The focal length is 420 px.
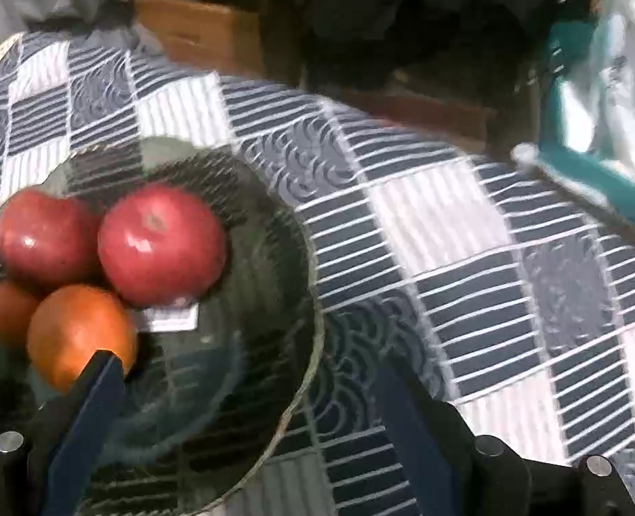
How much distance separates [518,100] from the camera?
0.479 metres

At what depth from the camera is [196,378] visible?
0.220 meters

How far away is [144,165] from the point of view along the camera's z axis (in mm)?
277

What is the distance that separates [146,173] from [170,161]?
0.020m

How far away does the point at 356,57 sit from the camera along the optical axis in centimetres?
69.3

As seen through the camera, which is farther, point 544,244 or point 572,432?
point 544,244

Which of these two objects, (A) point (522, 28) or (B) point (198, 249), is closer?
(B) point (198, 249)

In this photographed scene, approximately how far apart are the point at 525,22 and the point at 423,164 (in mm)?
299

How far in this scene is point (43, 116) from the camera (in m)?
0.322

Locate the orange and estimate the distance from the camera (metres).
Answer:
(79, 330), 0.183 metres

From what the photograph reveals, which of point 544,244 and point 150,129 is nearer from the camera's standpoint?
point 544,244

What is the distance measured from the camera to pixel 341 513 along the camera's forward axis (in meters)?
0.168

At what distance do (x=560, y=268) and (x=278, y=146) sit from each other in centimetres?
21.0

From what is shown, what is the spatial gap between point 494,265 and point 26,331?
28.2 cm

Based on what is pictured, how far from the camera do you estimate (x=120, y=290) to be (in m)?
0.207

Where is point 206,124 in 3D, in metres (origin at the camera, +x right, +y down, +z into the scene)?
(-0.082, -0.102, 0.298)

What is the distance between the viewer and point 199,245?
0.691ft

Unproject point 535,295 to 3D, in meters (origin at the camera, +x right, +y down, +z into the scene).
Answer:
(0.134, 0.023, 0.231)
